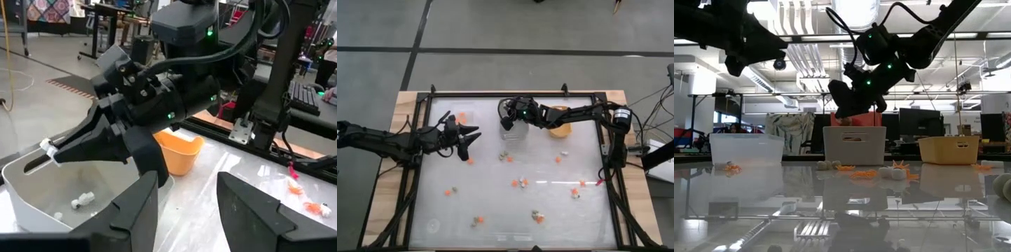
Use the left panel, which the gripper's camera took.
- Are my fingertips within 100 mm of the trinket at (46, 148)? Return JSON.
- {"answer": false}
